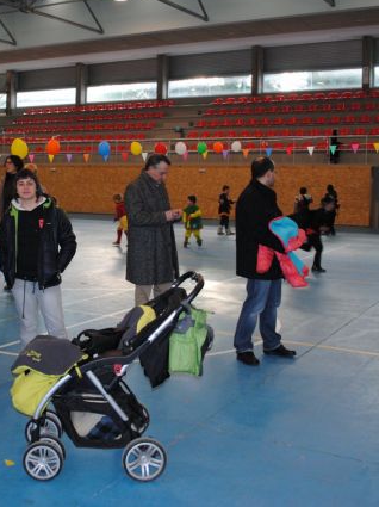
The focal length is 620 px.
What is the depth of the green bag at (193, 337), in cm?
351.6
